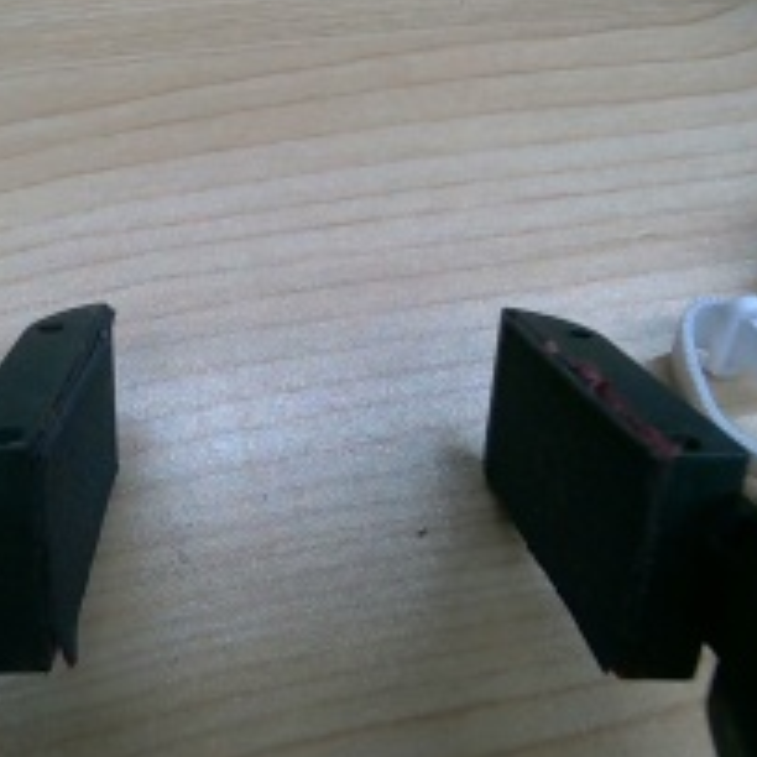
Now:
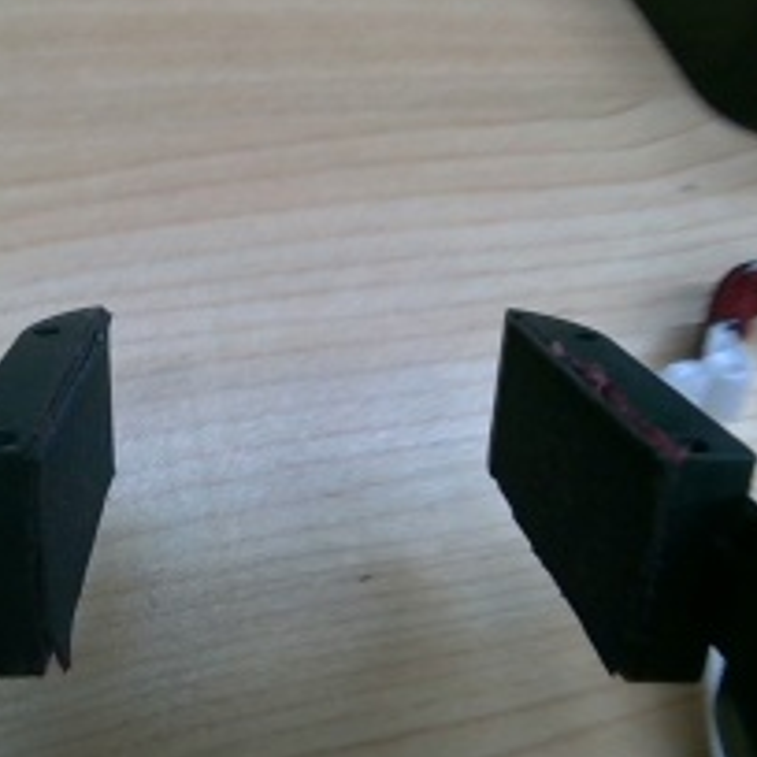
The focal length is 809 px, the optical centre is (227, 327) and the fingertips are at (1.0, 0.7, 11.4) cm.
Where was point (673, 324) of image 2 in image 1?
out of view
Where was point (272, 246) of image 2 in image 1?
[316, 173]
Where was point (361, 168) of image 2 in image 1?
[415, 87]
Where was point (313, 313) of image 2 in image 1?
[362, 244]
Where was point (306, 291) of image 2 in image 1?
[353, 220]
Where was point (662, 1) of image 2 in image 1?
out of view
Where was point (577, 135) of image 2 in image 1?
[663, 44]
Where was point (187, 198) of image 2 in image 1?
[222, 125]
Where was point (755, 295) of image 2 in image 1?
out of view
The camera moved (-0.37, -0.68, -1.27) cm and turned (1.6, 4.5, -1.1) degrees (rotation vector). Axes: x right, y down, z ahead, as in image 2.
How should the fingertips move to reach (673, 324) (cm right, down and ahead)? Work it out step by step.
In image 1: out of view, so can't triangulate
Estimated depth ≈ 14.7 cm
Right of the camera = (x - centre x) * depth / focal length = (673 - 227) * 14.7 / 809 = 8.1 cm
Down from the camera = (y - centre y) * depth / focal length = (324 - 327) * 14.7 / 809 = -0.1 cm
From the fingertips = (right, down, depth) - fingertips = (8.1, -0.1, 14.7) - (1.0, 0.7, 11.4) = (7.1, -0.8, 3.3) cm
Would the fingertips close on that exact spot? no
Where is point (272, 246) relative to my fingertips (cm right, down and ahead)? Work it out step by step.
In image 1: (316, 173)
Lens distortion: small
Corrected for the turn = (316, 173) rotated by (-1.6, -4.5, 1.1) degrees = (255, 198)
Disparity in y = 198 - 246 = -48 px
Pixels from centre = 198 - 327 = -129 px
Depth = (focal length * move down - pixels from centre * move ahead) / disparity = (809 * (-0.68) - (-129) * (-1.27)) / (-48) = (-550.12 - 163.83) / (-48) = -713.95 / (-48) = 14.9 cm
Right of the camera = (x - centre x) * depth / focal length = (272 - 227) * 14.9 / 809 = 0.8 cm
Down from the camera = (y - centre y) * depth / focal length = (246 - 327) * 14.9 / 809 = -1.5 cm
From the fingertips = (right, down, depth) - fingertips = (0.8, -1.5, 14.9) - (1.0, 0.7, 11.4) = (-0.2, -2.2, 3.5) cm
Would the fingertips close on that exact spot? no
